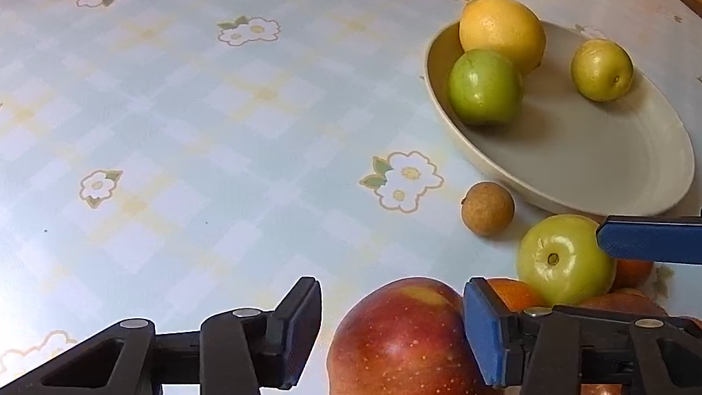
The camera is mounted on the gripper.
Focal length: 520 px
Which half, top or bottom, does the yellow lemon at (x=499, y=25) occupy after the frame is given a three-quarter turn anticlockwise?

bottom

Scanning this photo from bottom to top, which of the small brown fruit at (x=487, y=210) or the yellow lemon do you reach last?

the yellow lemon

